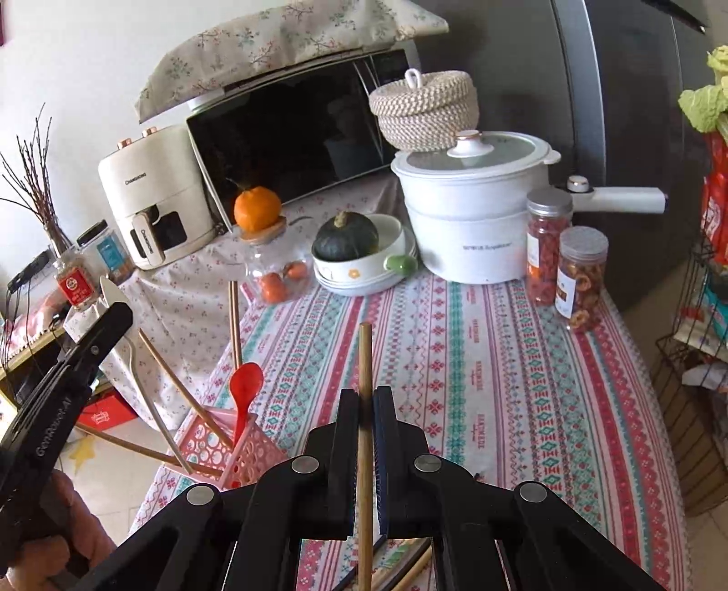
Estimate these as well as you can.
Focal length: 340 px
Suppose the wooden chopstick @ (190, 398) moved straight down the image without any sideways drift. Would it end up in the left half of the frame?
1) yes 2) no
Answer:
1
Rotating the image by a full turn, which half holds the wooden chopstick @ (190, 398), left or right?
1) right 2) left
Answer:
2
